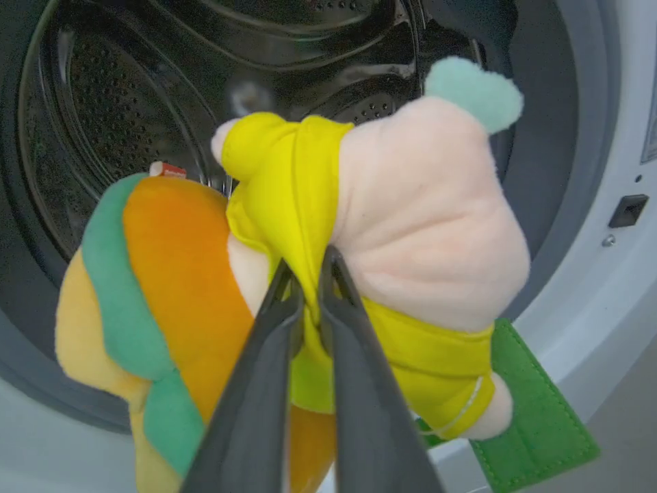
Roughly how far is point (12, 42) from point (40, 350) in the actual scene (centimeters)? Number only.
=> 14.9
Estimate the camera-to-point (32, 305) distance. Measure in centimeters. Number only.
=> 17.3
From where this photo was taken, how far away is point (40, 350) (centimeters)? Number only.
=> 16.6
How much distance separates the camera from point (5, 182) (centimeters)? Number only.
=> 16.4
